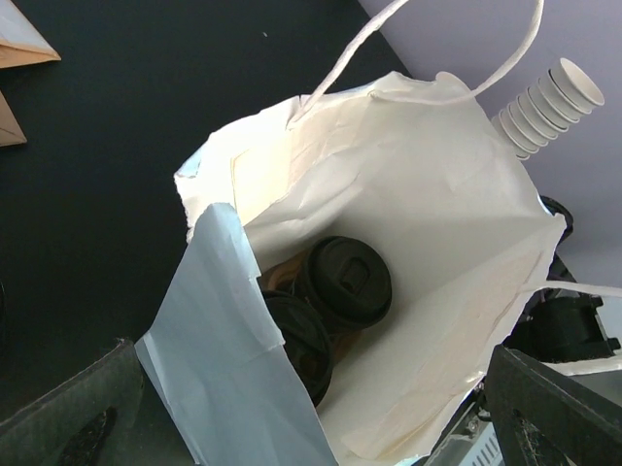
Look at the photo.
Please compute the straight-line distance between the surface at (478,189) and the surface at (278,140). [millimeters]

Close to 159 mm.

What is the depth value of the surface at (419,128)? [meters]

Somewhere near 0.269 m.

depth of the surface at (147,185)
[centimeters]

It's 40.1 cm away.

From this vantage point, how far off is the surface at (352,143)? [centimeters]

It's about 26.4 cm away.

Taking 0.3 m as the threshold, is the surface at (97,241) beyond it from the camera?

yes

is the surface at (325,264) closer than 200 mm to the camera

no

